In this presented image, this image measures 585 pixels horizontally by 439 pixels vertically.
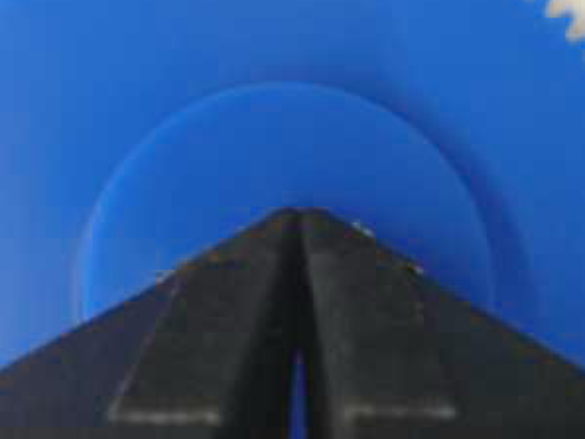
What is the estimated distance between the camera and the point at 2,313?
170 millimetres

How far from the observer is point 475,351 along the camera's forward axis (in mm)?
100

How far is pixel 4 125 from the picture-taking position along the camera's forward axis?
6.79 inches

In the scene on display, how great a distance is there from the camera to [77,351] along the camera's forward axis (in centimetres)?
9.9

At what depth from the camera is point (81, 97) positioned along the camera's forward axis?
17.3 cm

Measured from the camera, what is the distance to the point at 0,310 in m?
0.170
